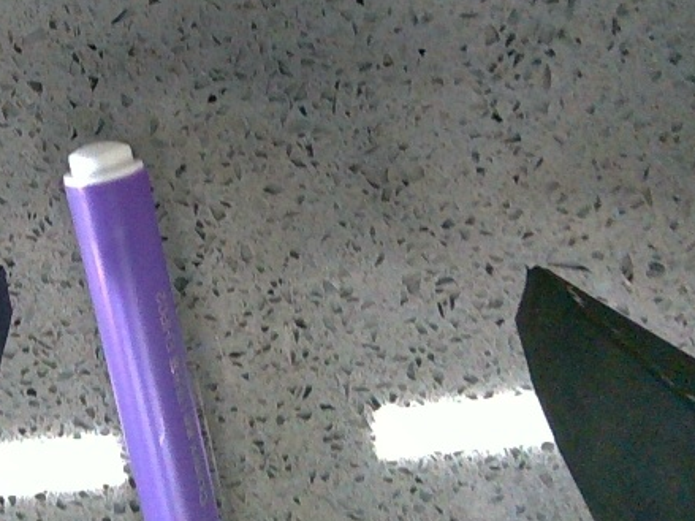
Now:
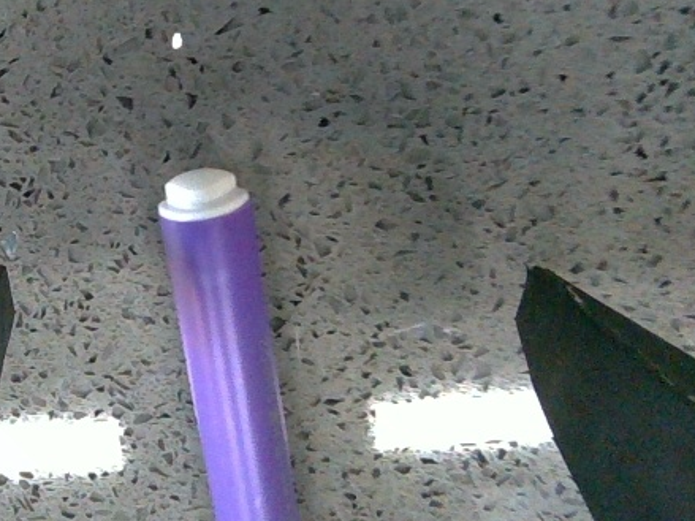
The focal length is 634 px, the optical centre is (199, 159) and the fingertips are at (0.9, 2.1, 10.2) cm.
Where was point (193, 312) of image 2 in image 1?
[98, 274]
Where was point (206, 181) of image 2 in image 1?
[104, 150]
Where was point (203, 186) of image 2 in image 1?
[100, 154]
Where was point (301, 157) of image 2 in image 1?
[193, 130]
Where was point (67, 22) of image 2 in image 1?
out of view
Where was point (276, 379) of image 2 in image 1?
[178, 332]
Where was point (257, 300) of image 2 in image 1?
[155, 259]
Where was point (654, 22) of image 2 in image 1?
[498, 0]
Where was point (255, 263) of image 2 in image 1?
[153, 226]
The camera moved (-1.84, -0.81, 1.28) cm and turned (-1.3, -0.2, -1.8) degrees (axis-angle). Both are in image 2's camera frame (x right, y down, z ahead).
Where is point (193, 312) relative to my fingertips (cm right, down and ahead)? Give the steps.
In image 1: (98, 274)
Lens distortion: small
Corrected for the turn = (98, 274) rotated by (1.3, 0.2, 1.8) degrees = (97, 256)
Parallax in x = 97 - 193 = -96 px
Pixels from centre = 97 - 199 = -102 px
Depth = (focal length × move right - pixels from centre × move ahead) / parallax = (634 × (-1.84) - (-102) × 1.28) / (-96) = (-1166.56 - (-130.56)) / (-96) = -1036 / (-96) = 10.8 cm
Right of the camera = (x - centre x) × depth / focal length = (193 - 199) × 10.8 / 634 = -0.1 cm
Down from the camera = (y - centre y) × depth / focal length = (312 - 159) × 10.8 / 634 = 2.6 cm
Offset = (right, down, depth) - fingertips = (-0.1, 2.6, 10.8) - (0.9, 2.1, 10.2) = (-1.0, 0.5, 0.6) cm
Between the fingers? yes
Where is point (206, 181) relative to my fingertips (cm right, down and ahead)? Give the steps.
In image 1: (104, 150)
Lens distortion: small
Corrected for the turn = (104, 150) rotated by (1.3, 0.2, 1.8) degrees = (107, 133)
Parallax in x = 107 - 206 = -99 px
Pixels from centre = 107 - 199 = -92 px
Depth = (focal length × move right - pixels from centre × move ahead) / parallax = (634 × (-1.84) - (-92) × 1.28) / (-99) = (-1166.56 - (-117.76)) / (-99) = -1048.8 / (-99) = 10.6 cm
Right of the camera = (x - centre x) × depth / focal length = (206 - 199) × 10.6 / 634 = 0.1 cm
Down from the camera = (y - centre y) × depth / focal length = (181 - 159) × 10.6 / 634 = 0.4 cm
Offset = (right, down, depth) - fingertips = (0.1, 0.4, 10.6) - (0.9, 2.1, 10.2) = (-0.8, -1.7, 0.4) cm
Between the fingers? maybe
